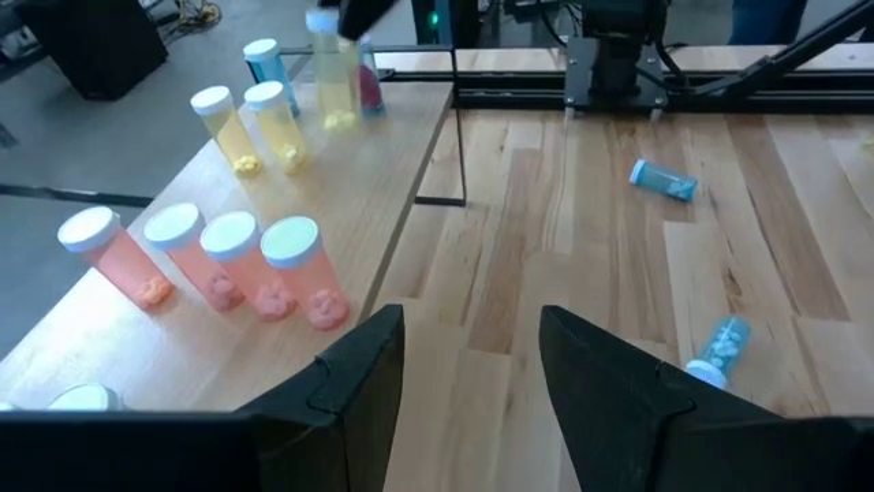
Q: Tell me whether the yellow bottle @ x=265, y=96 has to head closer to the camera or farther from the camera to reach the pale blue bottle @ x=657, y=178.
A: farther
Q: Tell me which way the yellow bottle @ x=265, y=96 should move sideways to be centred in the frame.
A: right
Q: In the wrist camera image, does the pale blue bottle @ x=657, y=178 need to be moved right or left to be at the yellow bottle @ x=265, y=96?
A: left
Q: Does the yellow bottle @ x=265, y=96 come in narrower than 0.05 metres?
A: Yes.
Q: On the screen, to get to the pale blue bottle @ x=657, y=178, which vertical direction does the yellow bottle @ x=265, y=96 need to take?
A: down
